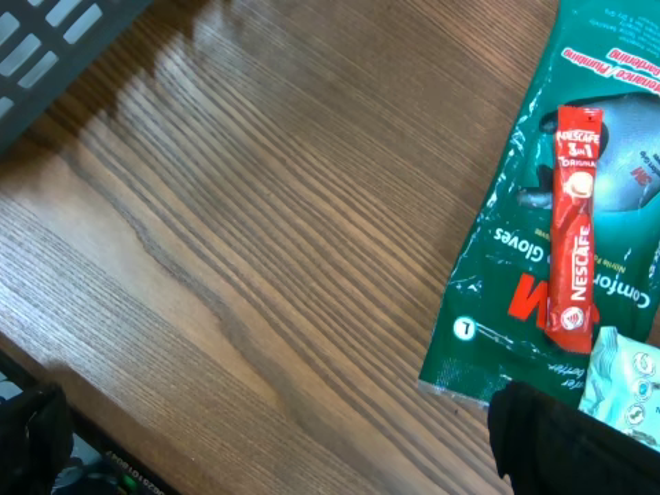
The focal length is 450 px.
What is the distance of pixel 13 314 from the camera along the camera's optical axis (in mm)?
277

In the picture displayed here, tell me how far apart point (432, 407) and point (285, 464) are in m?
0.104

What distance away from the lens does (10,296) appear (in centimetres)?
27.7

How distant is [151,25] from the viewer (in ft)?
0.964

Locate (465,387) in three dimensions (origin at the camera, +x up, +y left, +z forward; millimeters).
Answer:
(-87, -84, 287)

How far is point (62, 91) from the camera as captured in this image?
271mm

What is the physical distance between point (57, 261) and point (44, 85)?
11.2cm

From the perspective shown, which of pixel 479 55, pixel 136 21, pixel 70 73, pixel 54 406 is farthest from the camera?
pixel 479 55

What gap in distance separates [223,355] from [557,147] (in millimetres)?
254

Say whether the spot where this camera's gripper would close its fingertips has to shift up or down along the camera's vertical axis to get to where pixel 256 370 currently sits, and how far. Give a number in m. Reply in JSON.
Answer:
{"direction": "down", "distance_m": 0.048}

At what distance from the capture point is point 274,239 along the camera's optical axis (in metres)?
0.297

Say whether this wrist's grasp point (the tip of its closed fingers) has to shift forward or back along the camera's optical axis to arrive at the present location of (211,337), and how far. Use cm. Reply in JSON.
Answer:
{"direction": "forward", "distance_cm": 19.6}

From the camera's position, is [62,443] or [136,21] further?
[136,21]

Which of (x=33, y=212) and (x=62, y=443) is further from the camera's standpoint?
(x=33, y=212)

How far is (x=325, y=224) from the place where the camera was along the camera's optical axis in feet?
0.988

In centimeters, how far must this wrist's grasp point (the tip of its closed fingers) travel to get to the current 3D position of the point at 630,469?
5.9

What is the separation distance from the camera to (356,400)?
0.299 metres

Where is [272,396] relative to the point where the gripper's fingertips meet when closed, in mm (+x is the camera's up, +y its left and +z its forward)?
(-65, 28, 198)

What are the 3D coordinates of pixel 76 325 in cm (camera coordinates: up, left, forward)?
(-5.2, 16.9, 28.1)

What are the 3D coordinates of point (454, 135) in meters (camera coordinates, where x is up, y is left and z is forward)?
(0.076, -0.083, 0.312)

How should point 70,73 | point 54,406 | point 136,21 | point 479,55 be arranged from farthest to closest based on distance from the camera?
1. point 479,55
2. point 136,21
3. point 70,73
4. point 54,406

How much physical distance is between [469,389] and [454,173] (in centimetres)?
14.1

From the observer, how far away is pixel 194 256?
0.956ft

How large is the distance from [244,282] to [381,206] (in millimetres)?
105

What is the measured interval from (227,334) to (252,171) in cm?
11.1

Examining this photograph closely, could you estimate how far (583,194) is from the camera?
295 mm

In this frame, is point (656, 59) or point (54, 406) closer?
point (54, 406)
